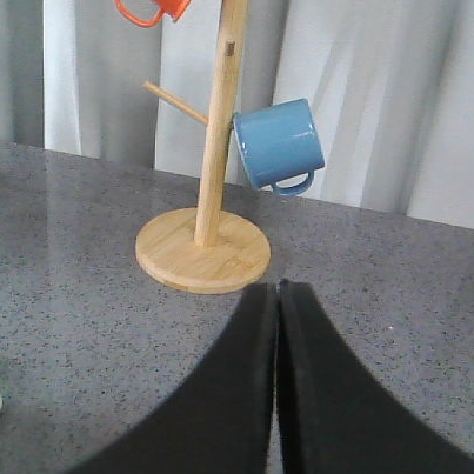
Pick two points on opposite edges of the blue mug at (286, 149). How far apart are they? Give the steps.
True size ≈ 6.7 cm
Endpoints: (242, 159), (318, 142)
Size in the image = √((318 − 242)² + (159 − 142)²) = 78 px
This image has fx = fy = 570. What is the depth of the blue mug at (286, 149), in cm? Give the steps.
Distance from the camera = focal length × true size ÷ size in the image = 570 × 6.7 ÷ 78 = 49.0 cm
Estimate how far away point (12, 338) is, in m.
0.44
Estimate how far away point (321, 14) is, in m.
0.60
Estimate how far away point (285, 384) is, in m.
0.10
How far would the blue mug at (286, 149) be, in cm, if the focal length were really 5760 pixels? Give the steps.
Distance from the camera = focal length × true size ÷ size in the image = 5760 × 6.7 ÷ 78 = 494.8 cm
